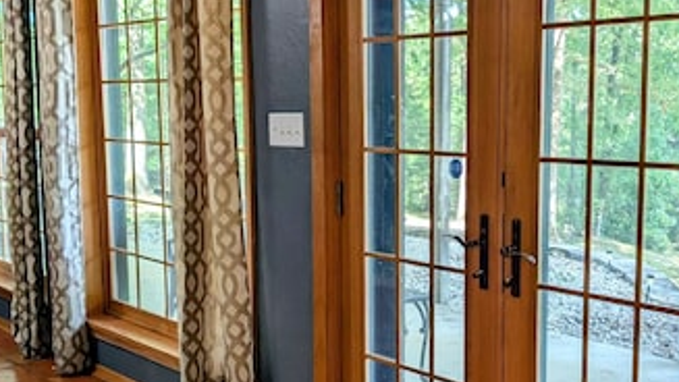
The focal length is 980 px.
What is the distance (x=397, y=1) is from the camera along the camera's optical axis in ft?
10.1

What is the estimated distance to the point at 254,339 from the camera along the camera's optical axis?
12.1ft

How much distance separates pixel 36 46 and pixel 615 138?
3.51 meters

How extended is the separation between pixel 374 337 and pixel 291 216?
1.80ft

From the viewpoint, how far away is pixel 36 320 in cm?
513

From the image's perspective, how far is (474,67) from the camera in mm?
2803

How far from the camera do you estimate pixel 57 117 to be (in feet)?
15.8

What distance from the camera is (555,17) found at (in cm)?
257

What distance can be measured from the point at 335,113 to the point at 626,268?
3.99 ft

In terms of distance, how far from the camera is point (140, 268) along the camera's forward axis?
487cm

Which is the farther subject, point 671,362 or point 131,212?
point 131,212

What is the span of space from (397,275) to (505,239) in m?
0.54

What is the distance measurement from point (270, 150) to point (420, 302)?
2.83ft

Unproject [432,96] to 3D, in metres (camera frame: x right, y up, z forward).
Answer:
(0.28, 0.28, 2.97)

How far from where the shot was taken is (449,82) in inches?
115

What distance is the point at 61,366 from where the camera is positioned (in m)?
4.90

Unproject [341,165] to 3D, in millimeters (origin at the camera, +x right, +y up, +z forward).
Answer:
(9, 86, 3318)

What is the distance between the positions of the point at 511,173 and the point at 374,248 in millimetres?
698

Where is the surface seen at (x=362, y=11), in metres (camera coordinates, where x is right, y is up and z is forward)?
(0.08, 0.58, 3.20)

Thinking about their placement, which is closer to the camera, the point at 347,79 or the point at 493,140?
the point at 493,140

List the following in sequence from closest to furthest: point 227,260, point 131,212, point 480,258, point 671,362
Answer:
point 671,362 < point 480,258 < point 227,260 < point 131,212

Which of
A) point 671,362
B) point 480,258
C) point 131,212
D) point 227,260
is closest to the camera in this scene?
point 671,362

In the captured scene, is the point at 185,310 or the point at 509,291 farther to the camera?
the point at 185,310
